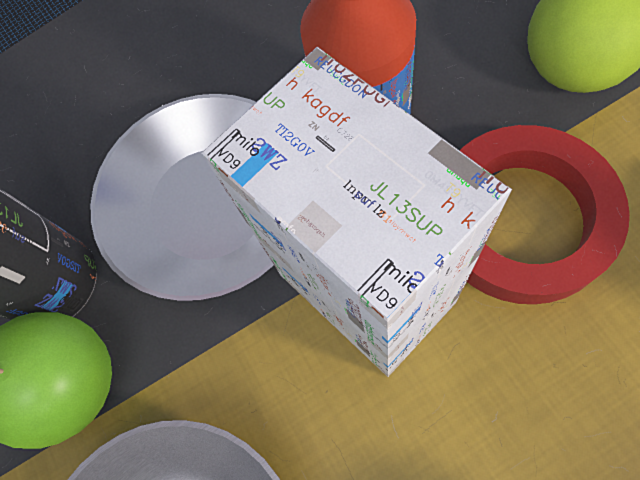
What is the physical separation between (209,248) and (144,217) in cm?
5.4

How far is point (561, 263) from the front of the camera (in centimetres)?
32.1

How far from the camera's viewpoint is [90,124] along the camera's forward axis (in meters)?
0.425

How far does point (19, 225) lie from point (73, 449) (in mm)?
145

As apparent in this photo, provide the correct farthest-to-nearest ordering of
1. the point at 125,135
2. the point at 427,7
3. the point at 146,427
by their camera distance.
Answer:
1. the point at 427,7
2. the point at 125,135
3. the point at 146,427

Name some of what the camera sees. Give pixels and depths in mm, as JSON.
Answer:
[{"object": "box", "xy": [358, 205], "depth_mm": 192}]

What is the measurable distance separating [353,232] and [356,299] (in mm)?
24

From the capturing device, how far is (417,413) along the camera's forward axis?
32.4 cm

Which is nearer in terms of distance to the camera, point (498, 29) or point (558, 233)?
point (558, 233)

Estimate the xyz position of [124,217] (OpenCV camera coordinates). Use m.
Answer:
(-0.135, -0.016, 0.378)

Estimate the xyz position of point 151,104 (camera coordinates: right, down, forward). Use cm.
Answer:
(-13.1, -10.5, 42.4)

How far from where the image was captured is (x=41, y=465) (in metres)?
0.339

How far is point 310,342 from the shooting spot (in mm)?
346

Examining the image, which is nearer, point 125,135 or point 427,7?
point 125,135

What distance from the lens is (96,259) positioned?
38.4 cm

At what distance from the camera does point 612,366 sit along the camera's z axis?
1.051 ft

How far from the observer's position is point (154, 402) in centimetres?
34.5

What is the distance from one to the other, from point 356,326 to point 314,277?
3.7 cm
